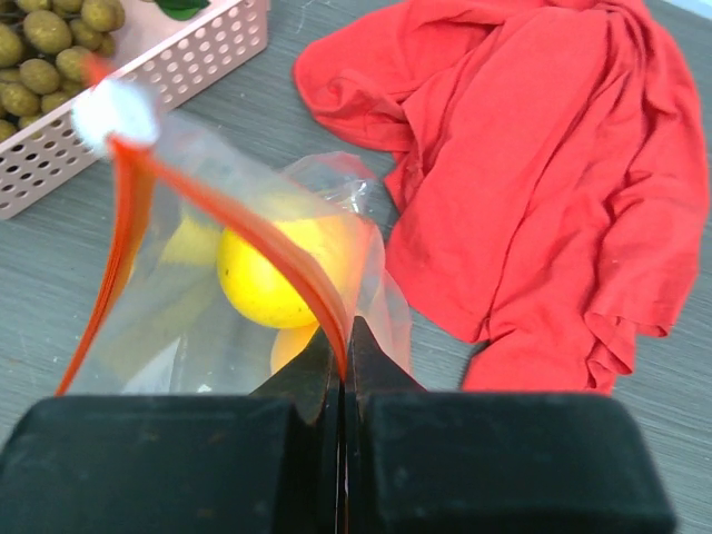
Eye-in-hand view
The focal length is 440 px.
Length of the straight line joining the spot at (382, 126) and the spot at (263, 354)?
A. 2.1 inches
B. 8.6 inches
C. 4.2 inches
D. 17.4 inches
B
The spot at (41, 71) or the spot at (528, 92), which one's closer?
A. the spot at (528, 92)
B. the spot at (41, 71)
B
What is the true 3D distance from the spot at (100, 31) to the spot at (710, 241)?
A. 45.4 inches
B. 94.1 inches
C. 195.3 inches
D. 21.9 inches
D
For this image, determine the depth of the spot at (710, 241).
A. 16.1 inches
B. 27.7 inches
A
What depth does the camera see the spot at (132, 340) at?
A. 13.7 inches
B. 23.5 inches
A
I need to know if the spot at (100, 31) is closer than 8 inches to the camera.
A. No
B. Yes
A
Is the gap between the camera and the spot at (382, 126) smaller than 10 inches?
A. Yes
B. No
B
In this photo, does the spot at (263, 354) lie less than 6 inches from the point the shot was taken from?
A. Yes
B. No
B
